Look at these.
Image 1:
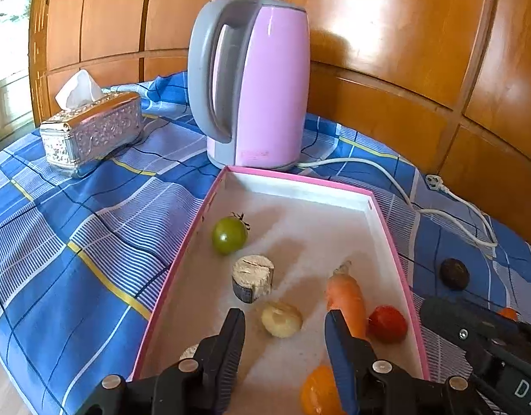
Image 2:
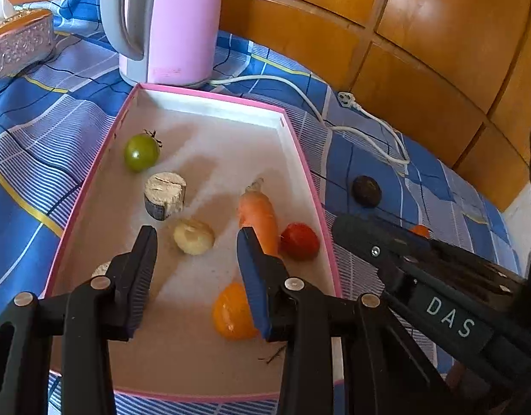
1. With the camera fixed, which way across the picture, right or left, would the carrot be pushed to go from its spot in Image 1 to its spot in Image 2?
Left.
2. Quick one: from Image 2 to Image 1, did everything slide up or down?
Down.
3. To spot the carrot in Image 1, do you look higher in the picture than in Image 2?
No.
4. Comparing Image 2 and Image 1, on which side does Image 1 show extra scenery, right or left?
Left.
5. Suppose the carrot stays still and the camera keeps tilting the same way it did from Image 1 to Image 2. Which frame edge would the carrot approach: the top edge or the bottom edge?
The top edge.
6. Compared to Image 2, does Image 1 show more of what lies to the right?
No.
